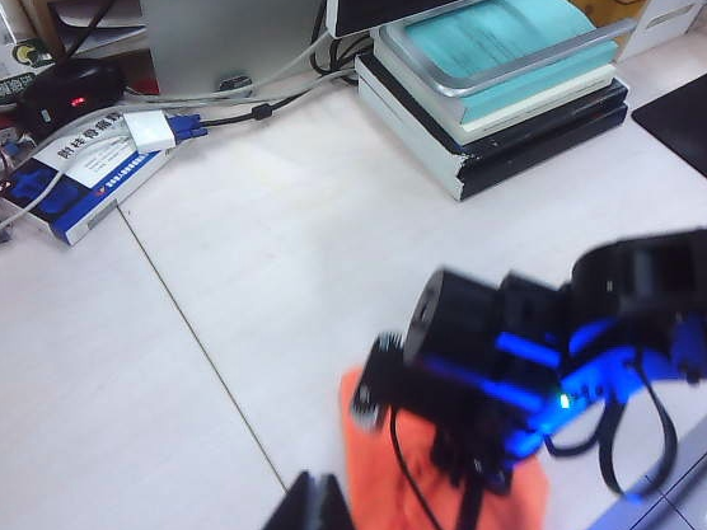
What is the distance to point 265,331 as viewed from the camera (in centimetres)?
54.2

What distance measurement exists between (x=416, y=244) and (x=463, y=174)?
9.9cm

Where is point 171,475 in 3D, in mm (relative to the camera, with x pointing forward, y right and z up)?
(464, -143, -165)

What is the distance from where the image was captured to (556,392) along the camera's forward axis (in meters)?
0.31

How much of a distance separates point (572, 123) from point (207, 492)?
579mm

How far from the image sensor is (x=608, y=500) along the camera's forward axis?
48.5 centimetres

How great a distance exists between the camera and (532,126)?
2.211ft

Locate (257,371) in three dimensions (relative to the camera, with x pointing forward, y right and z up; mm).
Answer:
(519, -85, -95)

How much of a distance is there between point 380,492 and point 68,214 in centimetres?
38.9

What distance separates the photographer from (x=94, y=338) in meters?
0.52

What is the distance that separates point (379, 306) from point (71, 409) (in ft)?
0.92

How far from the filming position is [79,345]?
0.52 metres

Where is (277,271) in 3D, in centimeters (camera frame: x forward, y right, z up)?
(58.0, -7.6, -0.6)

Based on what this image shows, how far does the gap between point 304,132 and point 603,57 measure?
38.3cm

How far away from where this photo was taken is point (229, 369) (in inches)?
20.37

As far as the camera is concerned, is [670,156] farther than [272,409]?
Yes

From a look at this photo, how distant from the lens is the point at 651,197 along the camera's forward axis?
695 mm

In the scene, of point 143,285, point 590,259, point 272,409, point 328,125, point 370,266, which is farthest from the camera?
point 328,125

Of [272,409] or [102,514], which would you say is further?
[272,409]

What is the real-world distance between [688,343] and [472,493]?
7.58 inches

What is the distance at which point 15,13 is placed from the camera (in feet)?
2.13

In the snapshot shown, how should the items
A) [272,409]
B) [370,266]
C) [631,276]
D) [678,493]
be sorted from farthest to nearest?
[678,493], [370,266], [272,409], [631,276]

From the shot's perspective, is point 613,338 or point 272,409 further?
point 272,409
